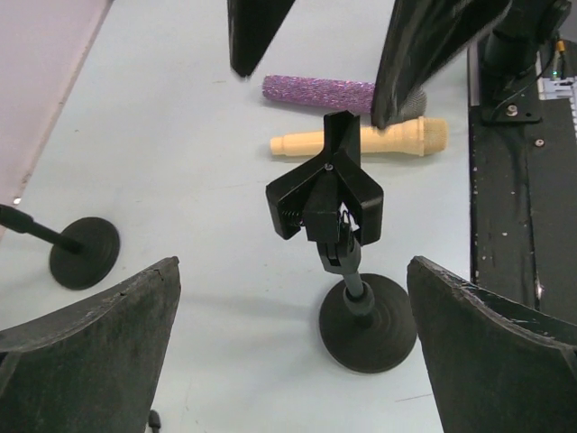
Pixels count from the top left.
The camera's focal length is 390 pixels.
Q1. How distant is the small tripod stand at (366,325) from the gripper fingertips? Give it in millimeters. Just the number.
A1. 305

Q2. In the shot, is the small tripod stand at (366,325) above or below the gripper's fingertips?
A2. below

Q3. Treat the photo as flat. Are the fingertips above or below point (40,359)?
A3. above

